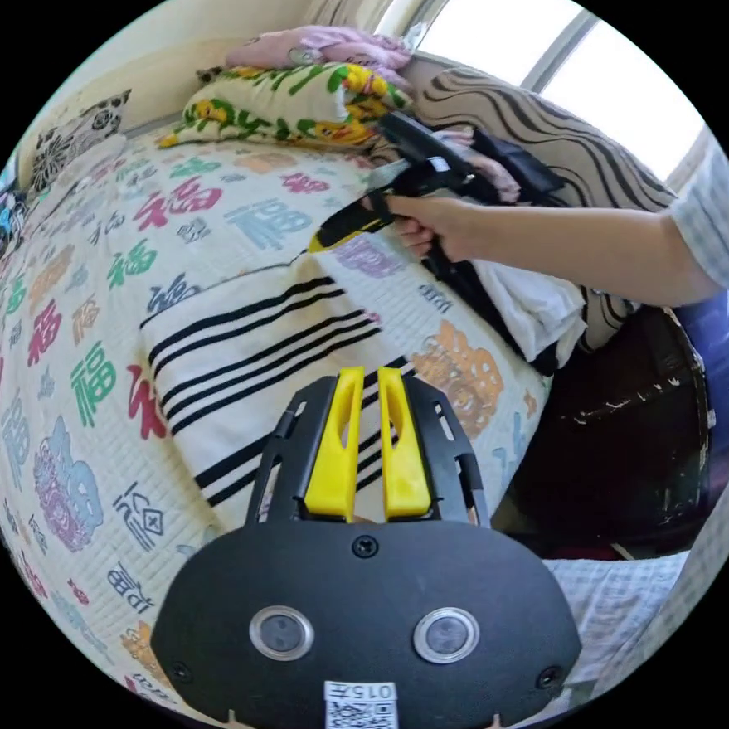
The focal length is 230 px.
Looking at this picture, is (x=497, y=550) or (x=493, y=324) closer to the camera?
(x=497, y=550)

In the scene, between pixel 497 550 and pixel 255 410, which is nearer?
pixel 497 550

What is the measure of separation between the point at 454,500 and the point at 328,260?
0.395m

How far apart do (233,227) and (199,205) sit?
13.9 cm

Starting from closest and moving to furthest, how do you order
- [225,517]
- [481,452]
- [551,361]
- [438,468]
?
[438,468], [225,517], [481,452], [551,361]

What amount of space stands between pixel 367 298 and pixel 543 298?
0.375 meters

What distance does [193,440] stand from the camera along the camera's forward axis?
0.209 metres

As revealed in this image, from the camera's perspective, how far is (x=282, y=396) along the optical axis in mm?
262

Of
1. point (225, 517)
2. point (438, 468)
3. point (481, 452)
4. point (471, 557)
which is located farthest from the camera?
point (481, 452)

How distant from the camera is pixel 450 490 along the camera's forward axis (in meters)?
0.062

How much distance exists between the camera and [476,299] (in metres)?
0.446

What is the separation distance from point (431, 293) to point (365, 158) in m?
0.732

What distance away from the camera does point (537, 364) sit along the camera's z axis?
43.9 cm

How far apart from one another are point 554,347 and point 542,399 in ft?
0.420

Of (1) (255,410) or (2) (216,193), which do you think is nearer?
(1) (255,410)

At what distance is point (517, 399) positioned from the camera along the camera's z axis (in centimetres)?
38.7

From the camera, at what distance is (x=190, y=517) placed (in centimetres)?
17.5

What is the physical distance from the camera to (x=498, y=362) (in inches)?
16.09

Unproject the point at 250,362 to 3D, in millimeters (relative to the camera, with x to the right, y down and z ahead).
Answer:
(-140, -2, 265)

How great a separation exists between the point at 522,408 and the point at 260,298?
19.58 inches

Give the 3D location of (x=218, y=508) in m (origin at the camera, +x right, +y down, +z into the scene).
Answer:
(-0.156, 0.152, 0.190)

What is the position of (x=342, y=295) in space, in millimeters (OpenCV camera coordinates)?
(-35, -107, 351)

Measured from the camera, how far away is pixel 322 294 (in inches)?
13.37
